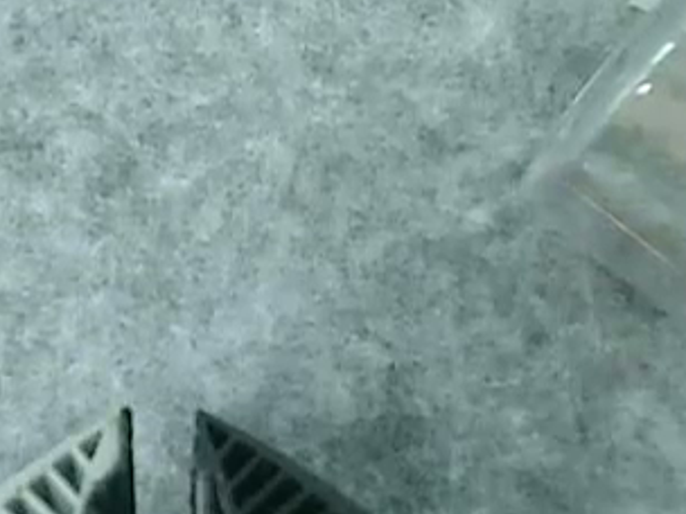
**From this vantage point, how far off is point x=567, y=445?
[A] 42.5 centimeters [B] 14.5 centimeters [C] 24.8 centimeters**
[B] 14.5 centimeters

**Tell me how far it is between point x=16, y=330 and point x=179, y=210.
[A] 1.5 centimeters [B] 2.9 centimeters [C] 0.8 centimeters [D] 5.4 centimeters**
[B] 2.9 centimeters

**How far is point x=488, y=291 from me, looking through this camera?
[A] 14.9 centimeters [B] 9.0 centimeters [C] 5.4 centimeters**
[A] 14.9 centimeters

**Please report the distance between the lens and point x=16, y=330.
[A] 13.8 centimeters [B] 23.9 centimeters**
[A] 13.8 centimeters

